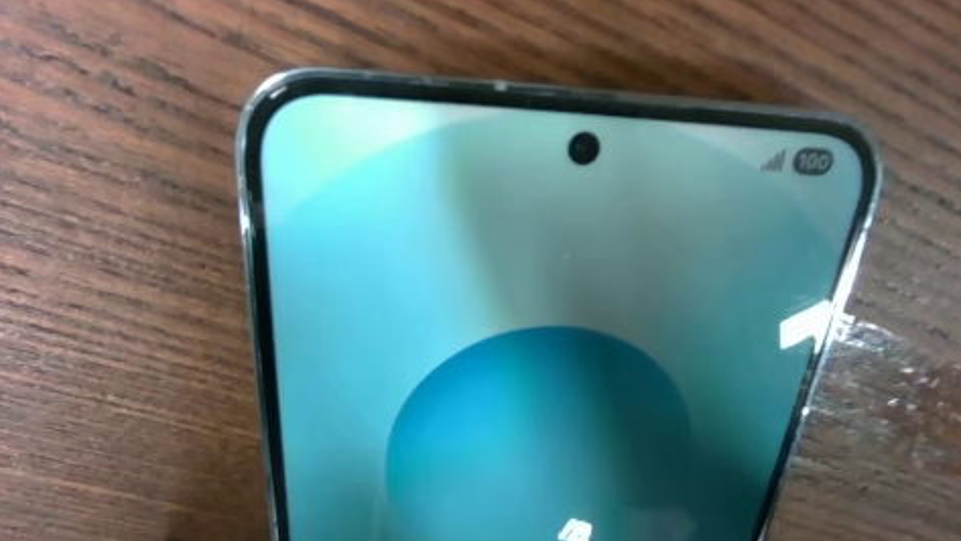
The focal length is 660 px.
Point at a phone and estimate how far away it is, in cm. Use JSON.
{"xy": [551, 259], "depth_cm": 7.3}
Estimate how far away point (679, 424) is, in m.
0.09
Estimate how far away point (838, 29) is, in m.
0.08
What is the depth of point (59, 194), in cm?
7.2
